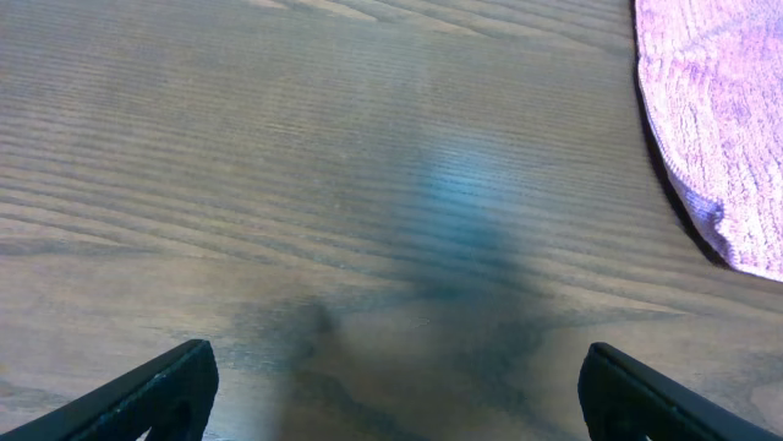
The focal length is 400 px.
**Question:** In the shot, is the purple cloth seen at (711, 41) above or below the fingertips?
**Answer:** The purple cloth seen at (711, 41) appears above the fingertips in the shot.

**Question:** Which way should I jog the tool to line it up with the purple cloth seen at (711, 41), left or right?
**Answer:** With respect to the fingers, the purple cloth seen at (711, 41) is located on the right.

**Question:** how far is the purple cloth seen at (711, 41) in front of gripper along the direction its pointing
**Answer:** The approach depth from the fingertips to the purple cloth seen at (711, 41) is about 24.6 centimeters.

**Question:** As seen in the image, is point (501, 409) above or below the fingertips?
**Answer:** Point (501, 409) appears below the fingertips in the image.

